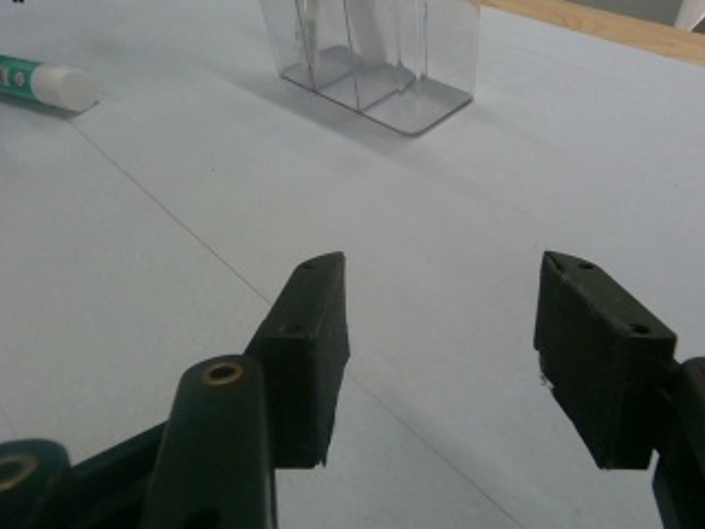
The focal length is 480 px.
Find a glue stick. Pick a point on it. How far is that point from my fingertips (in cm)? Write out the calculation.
Where the fingertips would meet: at (437, 291), depth: about 11.2 cm
Glue stick: at (56, 84), depth: about 28.9 cm
Forward = object depth - fingertip depth = 28.9 - 11.2 = 17.7 cm
Right of the fingertips: about -21.8 cm
Down from the fingertips: about -11.5 cm
Straight-line distance = sqrt(forward^2 + right^2 + down^2) = sqrt(17.7^2 + (-21.8)^2 + (-11.5)^2) = 30.3 cm
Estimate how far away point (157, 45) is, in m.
0.37
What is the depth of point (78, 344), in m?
0.18
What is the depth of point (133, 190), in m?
0.25
